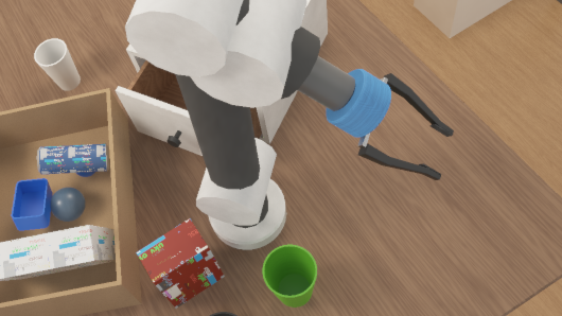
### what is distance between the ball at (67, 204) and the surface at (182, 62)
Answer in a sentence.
That's roughly 61.5cm.

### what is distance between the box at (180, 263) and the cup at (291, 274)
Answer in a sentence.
That's roughly 22.4cm.

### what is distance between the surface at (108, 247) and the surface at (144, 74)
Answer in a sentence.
That's roughly 34.0cm.

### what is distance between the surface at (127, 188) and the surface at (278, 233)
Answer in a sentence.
That's roughly 30.1cm.

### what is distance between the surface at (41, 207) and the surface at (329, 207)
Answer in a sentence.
That's roughly 54.9cm.

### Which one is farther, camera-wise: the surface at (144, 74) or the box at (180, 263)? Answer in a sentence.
The surface at (144, 74) is more distant.

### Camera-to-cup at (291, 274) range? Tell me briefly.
Depth: 114.5cm.

